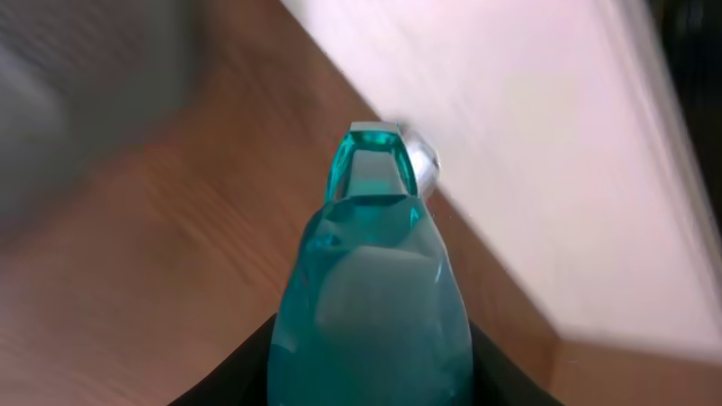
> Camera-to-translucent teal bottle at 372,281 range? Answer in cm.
~6.8 centimetres
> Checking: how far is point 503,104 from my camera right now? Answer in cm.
~51.8 centimetres
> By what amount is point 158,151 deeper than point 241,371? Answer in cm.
~34.7 centimetres
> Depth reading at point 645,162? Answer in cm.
~49.8 centimetres
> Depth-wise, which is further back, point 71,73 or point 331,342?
point 71,73
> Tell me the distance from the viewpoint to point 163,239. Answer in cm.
~41.0 centimetres
